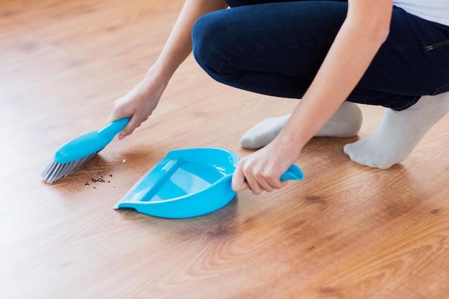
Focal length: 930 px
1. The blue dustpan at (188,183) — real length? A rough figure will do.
30 cm
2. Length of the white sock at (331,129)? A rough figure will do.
22 cm
